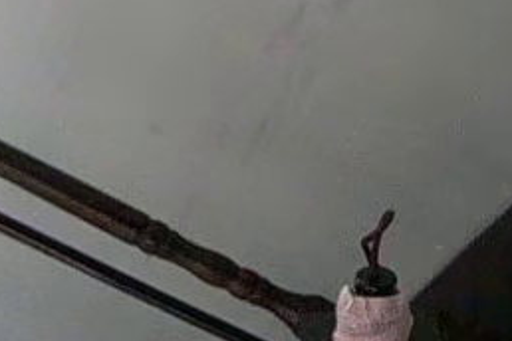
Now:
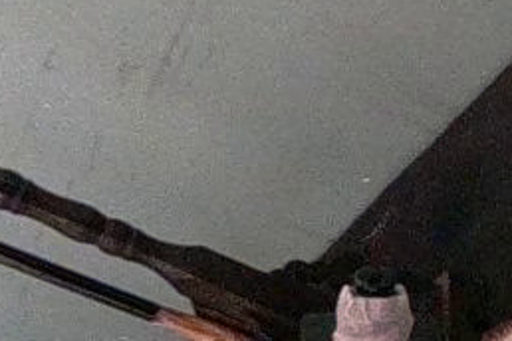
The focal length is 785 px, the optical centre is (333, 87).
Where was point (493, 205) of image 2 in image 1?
out of view
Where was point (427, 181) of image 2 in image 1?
[500, 248]
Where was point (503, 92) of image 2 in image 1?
out of view
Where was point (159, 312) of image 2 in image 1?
out of view
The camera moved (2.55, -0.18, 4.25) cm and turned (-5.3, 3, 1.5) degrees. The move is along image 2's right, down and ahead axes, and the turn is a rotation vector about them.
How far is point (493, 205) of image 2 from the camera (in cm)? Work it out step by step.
In image 1: out of view, so can't triangulate
Estimated depth ~ 37.4 cm
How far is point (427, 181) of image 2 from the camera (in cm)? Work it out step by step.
In image 1: (500, 248)
Lens distortion: small
Corrected for the turn = (500, 248) rotated by (5.3, -3, -1.5) degrees = (459, 169)
Parallax in x = 459 - 427 = 32 px
Pixels from centre = 459 - 333 = 126 px
Depth = (focal length * move right - pixels from centre * move ahead) / parallax = (785 * 2.55 - 126 * 4.25) / 32 = (2001.75 - 535.5) / 32 = 1466.25 / 32 = 45.8 cm
